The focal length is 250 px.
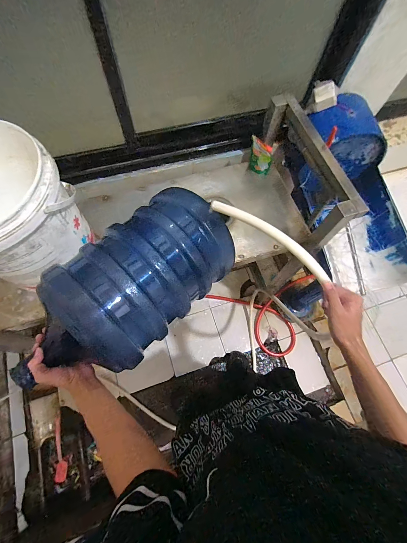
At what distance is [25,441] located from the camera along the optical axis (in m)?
1.175

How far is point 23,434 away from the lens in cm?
117.9

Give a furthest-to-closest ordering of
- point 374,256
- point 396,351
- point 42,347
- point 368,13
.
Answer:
point 396,351 > point 374,256 > point 368,13 > point 42,347

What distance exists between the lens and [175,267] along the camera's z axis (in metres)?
0.478

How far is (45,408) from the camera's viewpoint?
1355 millimetres

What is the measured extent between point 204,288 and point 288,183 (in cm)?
66.1

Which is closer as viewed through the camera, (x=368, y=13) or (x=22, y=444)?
(x=368, y=13)

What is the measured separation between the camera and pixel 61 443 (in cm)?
131.9

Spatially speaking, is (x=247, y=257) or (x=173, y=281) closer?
(x=173, y=281)

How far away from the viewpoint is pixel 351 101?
779 mm

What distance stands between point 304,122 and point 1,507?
68.56 inches

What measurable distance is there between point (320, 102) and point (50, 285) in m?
0.940

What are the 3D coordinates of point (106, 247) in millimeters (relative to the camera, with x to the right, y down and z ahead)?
(-184, -45, 464)

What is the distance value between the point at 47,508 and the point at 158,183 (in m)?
1.562

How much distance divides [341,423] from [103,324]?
15.82 inches

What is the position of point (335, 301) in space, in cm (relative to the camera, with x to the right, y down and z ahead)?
(22.0, 5.0, 41.0)

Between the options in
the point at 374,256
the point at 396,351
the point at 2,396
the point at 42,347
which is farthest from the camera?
the point at 396,351

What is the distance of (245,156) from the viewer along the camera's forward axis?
3.213 ft

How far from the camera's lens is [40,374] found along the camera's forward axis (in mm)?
439

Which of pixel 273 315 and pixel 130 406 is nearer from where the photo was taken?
pixel 130 406

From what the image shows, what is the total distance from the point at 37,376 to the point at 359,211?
0.776 metres

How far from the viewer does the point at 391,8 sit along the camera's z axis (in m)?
0.737

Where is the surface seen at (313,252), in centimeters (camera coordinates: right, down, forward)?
(36.2, -6.2, 80.5)
